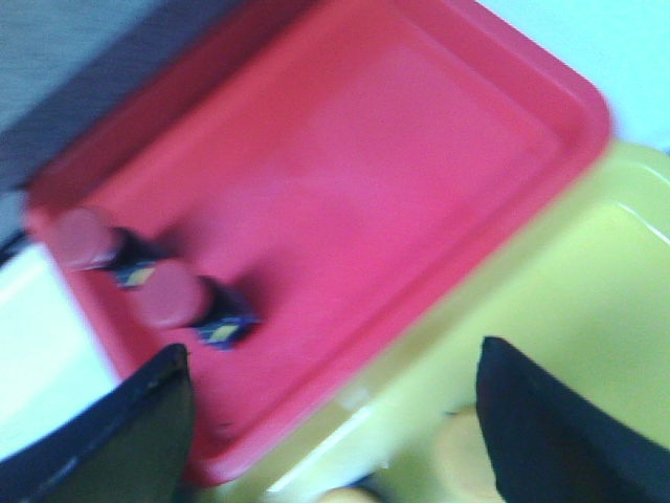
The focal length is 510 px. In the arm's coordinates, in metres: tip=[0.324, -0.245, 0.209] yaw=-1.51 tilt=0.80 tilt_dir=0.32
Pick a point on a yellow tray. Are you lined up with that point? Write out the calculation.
Yellow tray: pixel (586, 304)
Spot straight below the gripper: (432, 428)
Gap right in the picture ~ 0.090 m
Gap up in the picture ~ 0.063 m
Picture right, in the arm's axes = (cos(yaw), sin(yaw)) = (cos(-1.51), sin(-1.51)) = (0.061, -0.998)
Picture up, in the arm's axes = (-sin(yaw), cos(yaw)) = (0.998, 0.061)
Move = gap right * picture right + gap up * picture up = 0.090 * (0.061, -0.998) + 0.063 * (0.998, 0.061) = (0.068, -0.086) m
New position = tip + move = (0.324, -0.245) + (0.068, -0.086) = (0.392, -0.331) m
Distance to move = sqrt(0.068**2 + (-0.086)**2) = 0.110 m
Lined up (within 0.02 m)? 0.110 >= 0.02, so no
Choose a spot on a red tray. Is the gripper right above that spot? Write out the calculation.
Red tray: pixel (419, 157)
Spot straight below the gripper: (432, 428)
Gap right in the picture ~ 0.007 m, ignoring height (the point only appears left of the landing spot because of the viewpoint)
Gap up in the picture ~ 0.166 m
Picture right, in the arm's axes = (cos(yaw), sin(yaw)) = (cos(-1.51), sin(-1.51)) = (0.061, -0.998)
Picture up, in the arm's axes = (-sin(yaw), cos(yaw)) = (0.998, 0.061)
Move = gap right * picture right + gap up * picture up = 0.007 * (0.061, -0.998) + 0.166 * (0.998, 0.061) = (0.166, 0.003) m
New position = tip + move = (0.324, -0.245) + (0.166, 0.003) = (0.490, -0.242) m
Distance to move = sqrt(0.166**2 + 0.003**2) = 0.166 m
Lined up (within 0.02 m)? 0.166 >= 0.02, so no
